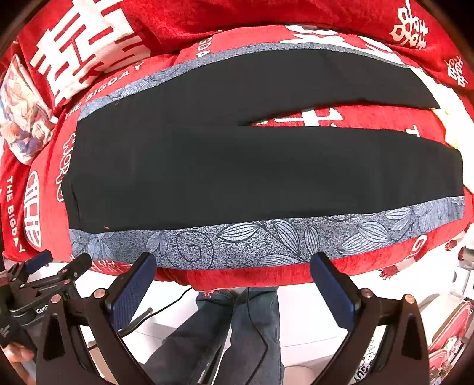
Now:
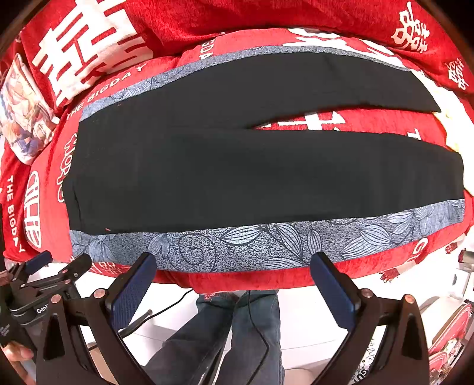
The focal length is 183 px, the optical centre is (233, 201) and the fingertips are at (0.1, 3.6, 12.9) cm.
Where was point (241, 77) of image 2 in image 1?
[238, 74]
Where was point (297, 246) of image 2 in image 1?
[295, 243]
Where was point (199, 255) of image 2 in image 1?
[196, 252]
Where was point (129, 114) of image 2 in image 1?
[127, 112]
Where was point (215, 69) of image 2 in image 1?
[212, 66]
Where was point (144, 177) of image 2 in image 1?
[140, 174]
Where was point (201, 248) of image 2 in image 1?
[198, 245]
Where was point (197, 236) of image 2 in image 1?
[194, 233]
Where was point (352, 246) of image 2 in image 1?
[350, 243]
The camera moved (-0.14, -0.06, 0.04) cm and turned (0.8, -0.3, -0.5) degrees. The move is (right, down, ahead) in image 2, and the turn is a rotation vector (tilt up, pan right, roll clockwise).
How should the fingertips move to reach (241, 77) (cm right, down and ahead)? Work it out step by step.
Match in image 1: (238, 74)
Lens distortion: too large to triangulate
Depth by eye ≈ 19.8 cm
Right of the camera ≈ 1.0 cm
Down from the camera ≈ -16.1 cm
From the fingertips = (right, down, depth) − fingertips = (1.0, -16.1, 19.8) − (0.1, 3.6, 12.9) = (0.9, -19.7, 6.9) cm
If I closed now, would that point be between the fingertips? no
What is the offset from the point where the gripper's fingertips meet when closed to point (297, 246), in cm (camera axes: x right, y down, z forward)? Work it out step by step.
Match in image 1: (295, 243)
Lens distortion: small
With the camera's turn undone = (295, 243) rotated by (-0.8, 0.3, 0.5) degrees = (296, 246)
Parallax in x = 296 − 297 = -1 px, too small to triangulate
Depth by eye ≈ 17.8 cm
Right of the camera ≈ 6.6 cm
Down from the camera ≈ 4.7 cm
From the fingertips = (right, down, depth) − fingertips = (6.6, 4.7, 17.8) − (0.1, 3.6, 12.9) = (6.5, 1.1, 4.9) cm
If I closed now, would that point be between the fingertips? no
